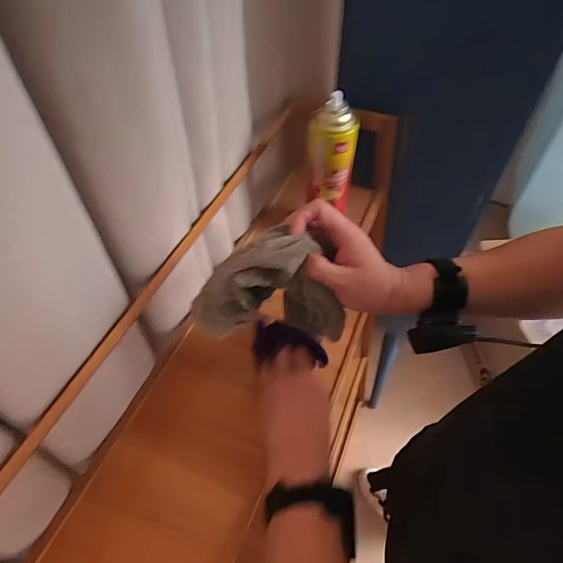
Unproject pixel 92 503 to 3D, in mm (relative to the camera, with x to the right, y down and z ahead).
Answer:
(-220, 259, 466)

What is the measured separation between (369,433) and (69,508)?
51.90 inches

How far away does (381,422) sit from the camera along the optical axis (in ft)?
5.200

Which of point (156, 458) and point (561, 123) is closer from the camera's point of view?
point (156, 458)

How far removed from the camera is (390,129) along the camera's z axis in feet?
2.340

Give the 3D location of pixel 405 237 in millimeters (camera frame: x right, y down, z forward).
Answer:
(257, -92, 831)

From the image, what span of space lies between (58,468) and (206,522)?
18.6 cm

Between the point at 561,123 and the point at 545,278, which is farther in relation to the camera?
the point at 561,123

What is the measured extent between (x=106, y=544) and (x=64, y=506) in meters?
0.069

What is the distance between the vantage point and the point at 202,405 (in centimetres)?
54.3

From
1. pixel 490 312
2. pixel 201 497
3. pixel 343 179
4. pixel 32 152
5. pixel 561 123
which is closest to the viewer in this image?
pixel 32 152

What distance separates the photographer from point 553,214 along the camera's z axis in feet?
5.161

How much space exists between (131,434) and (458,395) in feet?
4.381

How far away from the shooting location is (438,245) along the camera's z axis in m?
0.856

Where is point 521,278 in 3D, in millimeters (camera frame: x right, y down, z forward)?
(257, -3, 428)

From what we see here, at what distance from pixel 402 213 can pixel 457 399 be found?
1.024 m

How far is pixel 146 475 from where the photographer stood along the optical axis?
1.618ft

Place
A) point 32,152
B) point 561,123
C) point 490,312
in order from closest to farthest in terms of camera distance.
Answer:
point 32,152 < point 490,312 < point 561,123

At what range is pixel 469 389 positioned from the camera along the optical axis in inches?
59.33

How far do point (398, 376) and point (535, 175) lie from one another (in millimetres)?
920

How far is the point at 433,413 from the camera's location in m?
1.551

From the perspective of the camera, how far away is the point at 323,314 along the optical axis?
42.8 centimetres

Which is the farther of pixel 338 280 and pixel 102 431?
pixel 102 431
